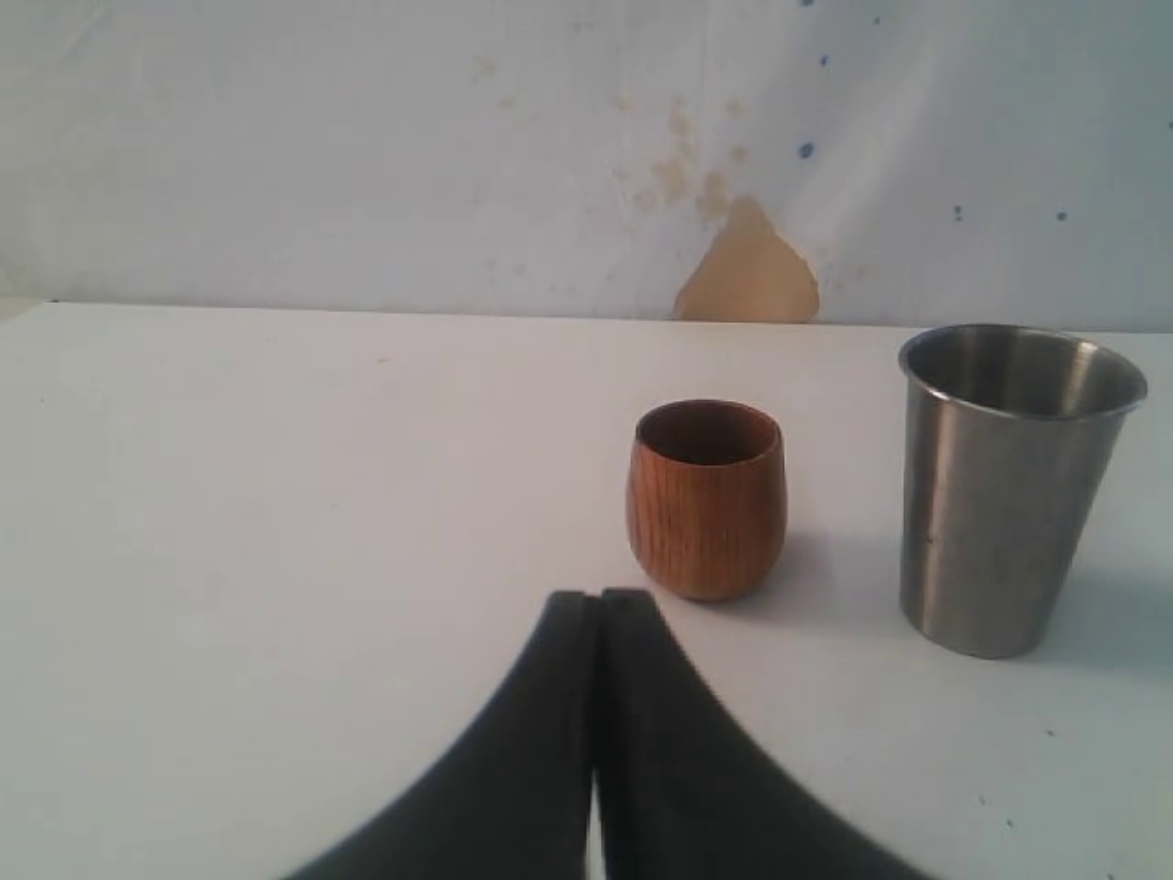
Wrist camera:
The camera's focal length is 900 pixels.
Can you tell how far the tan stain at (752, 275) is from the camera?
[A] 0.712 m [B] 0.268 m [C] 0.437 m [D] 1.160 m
A
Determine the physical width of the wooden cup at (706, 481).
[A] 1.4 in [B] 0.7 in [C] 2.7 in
C
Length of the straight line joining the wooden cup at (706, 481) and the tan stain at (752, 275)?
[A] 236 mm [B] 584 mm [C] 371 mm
C
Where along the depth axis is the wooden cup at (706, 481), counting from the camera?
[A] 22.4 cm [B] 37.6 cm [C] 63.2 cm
B
